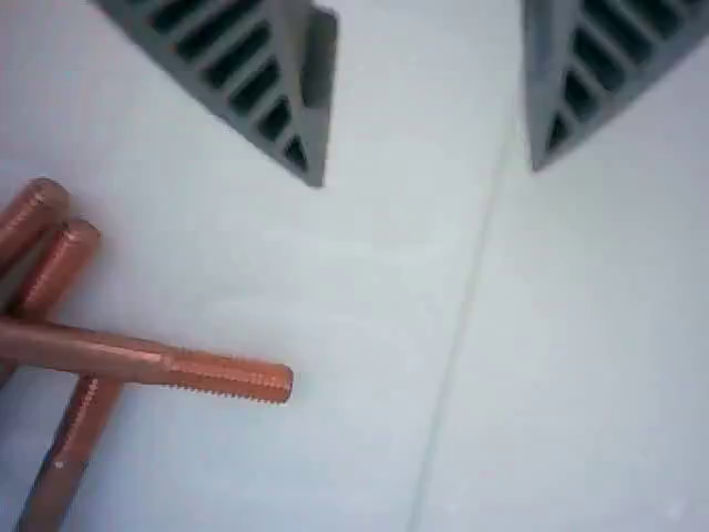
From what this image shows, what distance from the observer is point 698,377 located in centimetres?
19.7

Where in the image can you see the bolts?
(122, 362)

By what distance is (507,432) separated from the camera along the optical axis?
189mm
